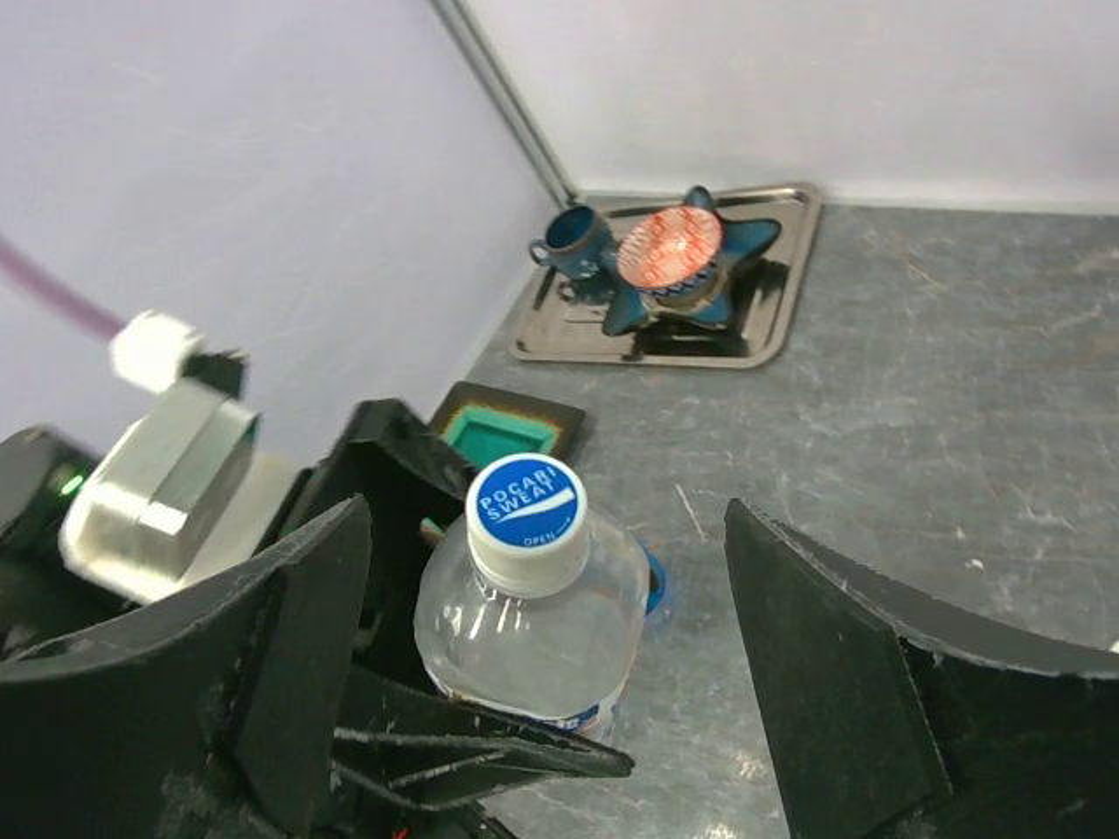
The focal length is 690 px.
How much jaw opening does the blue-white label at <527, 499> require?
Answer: ~2.5 centimetres.
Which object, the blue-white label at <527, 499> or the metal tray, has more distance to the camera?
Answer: The metal tray.
